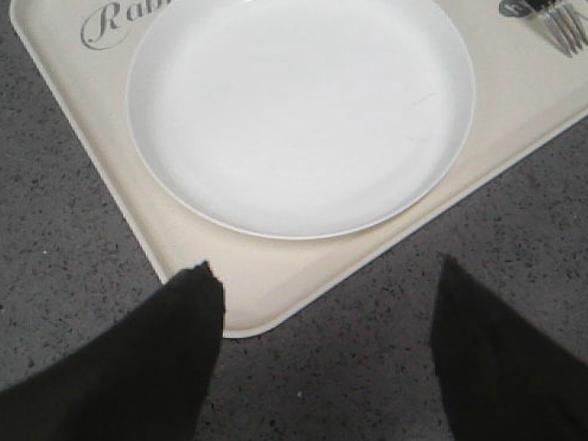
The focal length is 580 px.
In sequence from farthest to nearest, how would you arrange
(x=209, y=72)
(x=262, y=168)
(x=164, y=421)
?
(x=209, y=72), (x=262, y=168), (x=164, y=421)

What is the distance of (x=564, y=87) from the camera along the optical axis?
1.028ft

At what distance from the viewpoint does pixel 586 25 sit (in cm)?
32.9

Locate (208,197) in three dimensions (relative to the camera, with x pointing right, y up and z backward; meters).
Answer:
(-0.044, 0.012, -0.298)

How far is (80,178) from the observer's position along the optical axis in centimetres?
31.1

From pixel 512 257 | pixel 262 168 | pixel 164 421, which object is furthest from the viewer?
pixel 262 168

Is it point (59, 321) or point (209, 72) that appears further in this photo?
point (209, 72)

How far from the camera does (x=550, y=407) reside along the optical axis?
0.074 m

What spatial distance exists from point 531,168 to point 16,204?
0.870 feet

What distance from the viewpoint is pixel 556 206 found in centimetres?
28.5

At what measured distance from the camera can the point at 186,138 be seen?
31.5 cm

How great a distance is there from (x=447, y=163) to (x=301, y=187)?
75 millimetres

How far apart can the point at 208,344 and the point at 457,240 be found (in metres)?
0.194

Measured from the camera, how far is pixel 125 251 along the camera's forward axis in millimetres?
292

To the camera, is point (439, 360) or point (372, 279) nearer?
point (439, 360)

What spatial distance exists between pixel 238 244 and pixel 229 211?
1.8 centimetres

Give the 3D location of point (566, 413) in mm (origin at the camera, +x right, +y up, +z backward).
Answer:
(33, -23, -70)

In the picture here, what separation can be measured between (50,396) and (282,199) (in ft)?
0.740

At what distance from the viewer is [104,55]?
343 millimetres

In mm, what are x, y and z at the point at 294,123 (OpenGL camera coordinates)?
(0, 53, -314)

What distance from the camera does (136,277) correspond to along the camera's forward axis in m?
0.287

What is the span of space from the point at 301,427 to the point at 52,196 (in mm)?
170
